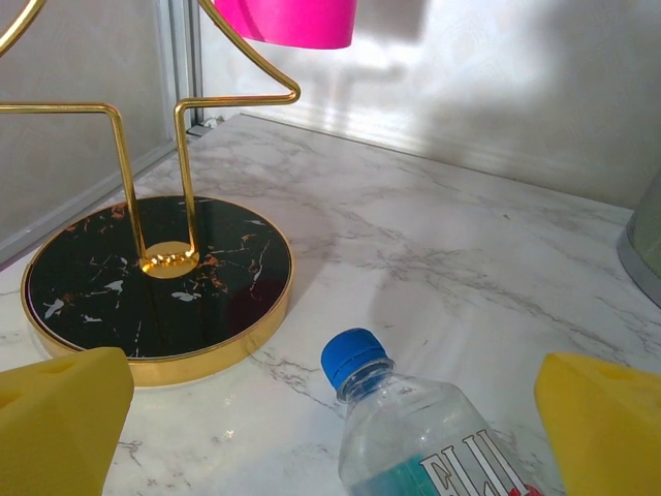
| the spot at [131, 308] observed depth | 21.8 cm |
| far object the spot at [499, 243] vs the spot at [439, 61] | the spot at [439, 61] |
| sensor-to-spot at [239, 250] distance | 26.8 cm |
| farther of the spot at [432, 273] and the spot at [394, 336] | the spot at [432, 273] |
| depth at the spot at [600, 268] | 34.5 cm |
